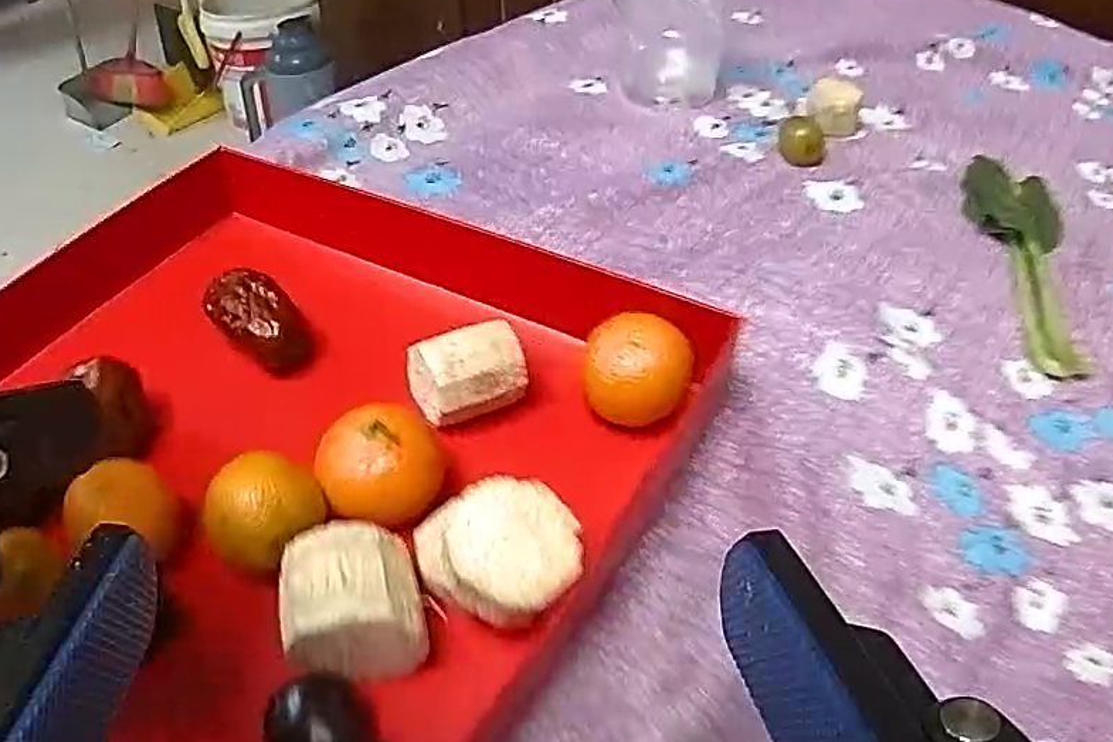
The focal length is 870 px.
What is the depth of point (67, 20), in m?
3.025
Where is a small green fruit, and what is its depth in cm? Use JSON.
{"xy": [800, 144], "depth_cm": 38.7}
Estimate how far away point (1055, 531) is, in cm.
22.0
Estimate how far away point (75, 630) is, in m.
0.088
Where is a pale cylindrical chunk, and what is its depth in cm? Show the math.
Location: (499, 552)
Edges: (448, 500), (554, 605)
Span in the image = √((554 − 448)² + (605 − 500)²) = 149 px
True span ≈ 3.7 cm
Depth = focal length × true span / span in the image = 870 × 3.7 / 149 = 21.6 cm
